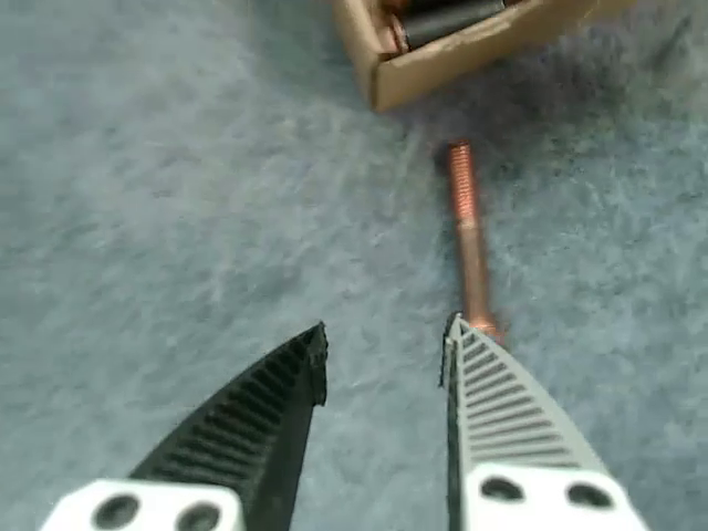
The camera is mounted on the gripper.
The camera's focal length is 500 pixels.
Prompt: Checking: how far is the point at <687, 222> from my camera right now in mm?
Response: The depth is 181 mm.

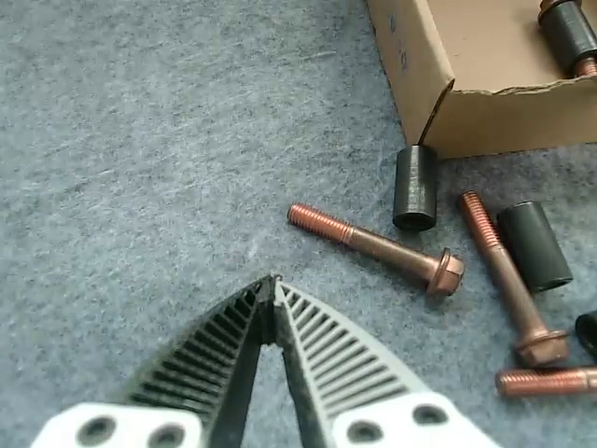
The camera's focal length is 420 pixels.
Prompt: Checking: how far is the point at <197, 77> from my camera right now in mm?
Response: The depth is 224 mm.

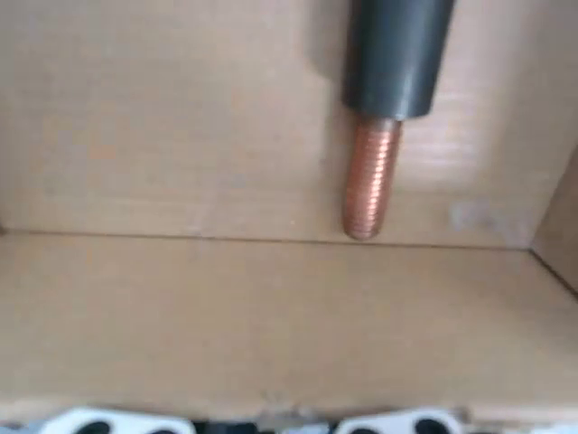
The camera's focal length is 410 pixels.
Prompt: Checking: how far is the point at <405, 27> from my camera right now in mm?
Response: The depth is 71 mm.

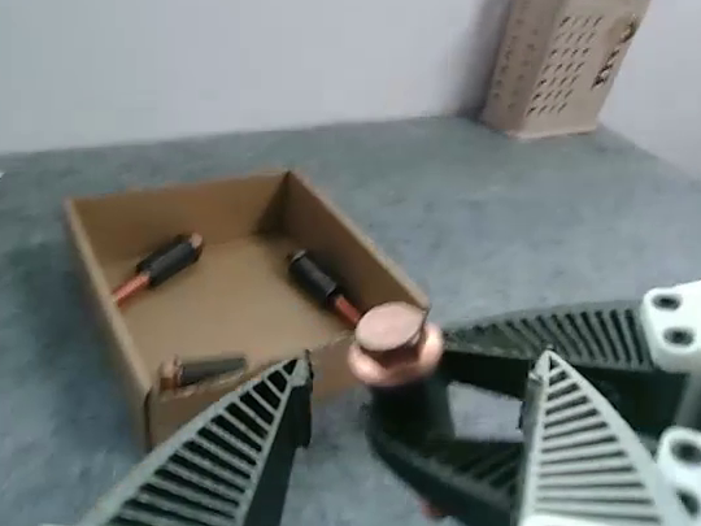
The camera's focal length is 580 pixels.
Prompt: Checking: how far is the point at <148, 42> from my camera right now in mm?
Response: The depth is 557 mm.

